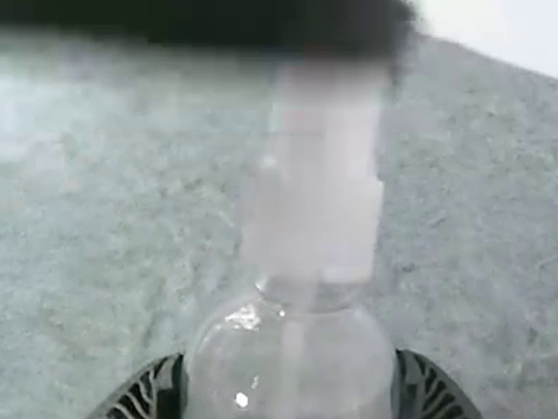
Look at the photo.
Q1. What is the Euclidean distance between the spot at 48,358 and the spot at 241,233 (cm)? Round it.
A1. about 10 centimetres

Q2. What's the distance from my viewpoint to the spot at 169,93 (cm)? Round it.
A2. about 39 centimetres

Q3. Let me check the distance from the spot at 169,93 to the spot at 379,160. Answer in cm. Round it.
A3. about 14 centimetres

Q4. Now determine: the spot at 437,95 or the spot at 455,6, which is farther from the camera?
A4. the spot at 455,6

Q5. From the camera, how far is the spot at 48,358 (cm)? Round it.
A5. about 26 centimetres

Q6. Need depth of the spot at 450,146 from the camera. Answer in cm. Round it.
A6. about 34 centimetres

